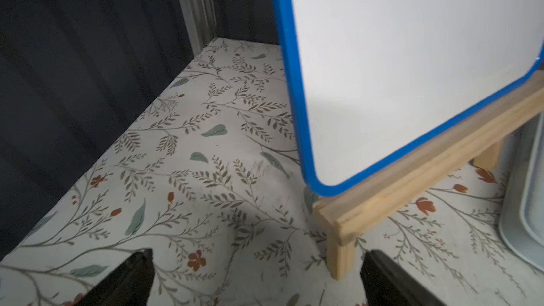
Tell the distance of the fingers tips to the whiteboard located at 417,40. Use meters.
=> 0.12 m.
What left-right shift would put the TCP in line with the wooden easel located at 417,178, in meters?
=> Right: 0.09 m.
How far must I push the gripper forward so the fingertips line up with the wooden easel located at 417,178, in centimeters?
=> 3 cm.
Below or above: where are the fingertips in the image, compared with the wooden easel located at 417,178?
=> Below.
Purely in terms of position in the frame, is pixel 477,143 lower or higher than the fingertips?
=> Higher.
